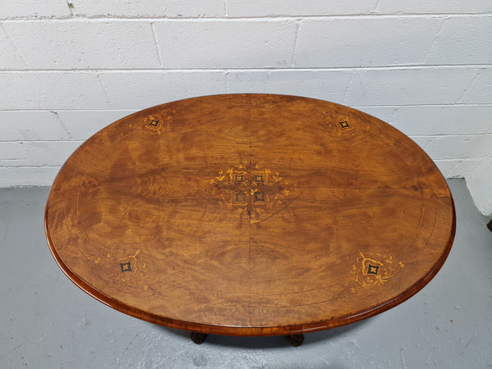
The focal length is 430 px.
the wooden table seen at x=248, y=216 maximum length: 111.0 cm
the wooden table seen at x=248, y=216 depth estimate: 119.4 cm
